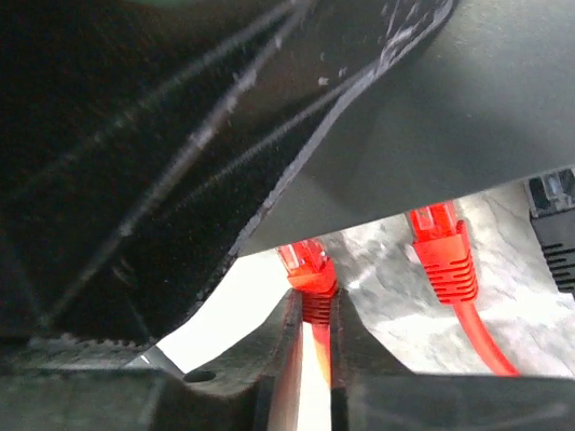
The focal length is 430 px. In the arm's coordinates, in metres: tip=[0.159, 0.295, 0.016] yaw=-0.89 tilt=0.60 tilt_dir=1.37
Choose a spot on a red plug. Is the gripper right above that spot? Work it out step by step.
Red plug: at (309, 270)
Where the gripper would land: (317, 298)
Gap right in the picture ≈ -0.001 m
Gap up in the picture ≈ 0.013 m
Picture right, in the arm's axes = (cos(yaw), sin(yaw)) = (cos(-0.89), sin(-0.89)) = (0.629, -0.777)
Picture up, in the arm's axes = (-sin(yaw), cos(yaw)) = (0.777, 0.629)
Move = gap right × picture right + gap up × picture up = -0.001 × (0.629, -0.777) + 0.013 × (0.777, 0.629) = (0.009, 0.009) m
Target = tip + move = (0.159, 0.295) + (0.009, 0.009) = (0.168, 0.304) m
Length of the move = √(0.009² + 0.009²) = 0.013 m
Lined up (within 0.02 m)? 0.013 < 0.02, so yes
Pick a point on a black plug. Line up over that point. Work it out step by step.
Black plug: at (562, 221)
Where the gripper would land: (317, 298)
Gap right in the picture ≈ 0.070 m
Gap up in the picture ≈ 0.041 m
Picture right, in the arm's axes = (cos(yaw), sin(yaw)) = (cos(-0.89), sin(-0.89)) = (0.629, -0.777)
Picture up, in the arm's axes = (-sin(yaw), cos(yaw)) = (0.777, 0.629)
Move = gap right × picture right + gap up × picture up = 0.070 × (0.629, -0.777) + 0.041 × (0.777, 0.629) = (0.076, -0.029) m
Target = tip + move = (0.159, 0.295) + (0.076, -0.029) = (0.235, 0.266) m
Length of the move = √(0.076² + (-0.029)²) = 0.081 m
Lined up already (within 0.02 m)? 0.081 ≥ 0.02, so no
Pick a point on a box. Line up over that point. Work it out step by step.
Box: at (519, 96)
Where the gripper would land: (317, 298)
Gap right in the picture ≈ 0.056 m
Gap up in the picture ≈ 0.071 m
Picture right, in the arm's axes = (cos(yaw), sin(yaw)) = (cos(-0.89), sin(-0.89)) = (0.629, -0.777)
Picture up, in the arm's axes = (-sin(yaw), cos(yaw)) = (0.777, 0.629)
Move = gap right × picture right + gap up × picture up = 0.056 × (0.629, -0.777) + 0.071 × (0.777, 0.629) = (0.090, 0.001) m
Target = tip + move = (0.159, 0.295) + (0.090, 0.001) = (0.249, 0.296) m
Length of the move = √(0.090² + 0.001²) = 0.090 m
Lined up already (within 0.02 m)? 0.090 ≥ 0.02, so no
